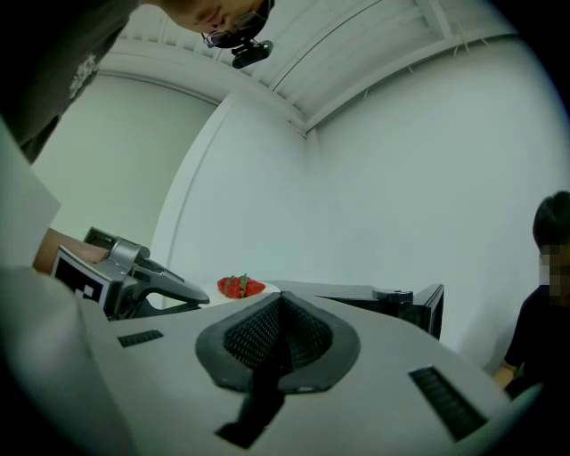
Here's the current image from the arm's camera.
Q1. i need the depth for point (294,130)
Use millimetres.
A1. 1383 millimetres

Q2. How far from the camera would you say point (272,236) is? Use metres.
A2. 0.891 metres

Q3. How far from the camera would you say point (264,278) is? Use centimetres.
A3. 78.7 centimetres

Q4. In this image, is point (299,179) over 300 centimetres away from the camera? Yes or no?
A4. No

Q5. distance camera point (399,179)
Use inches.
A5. 27.3 inches

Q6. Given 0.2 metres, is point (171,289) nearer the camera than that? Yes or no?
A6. Yes

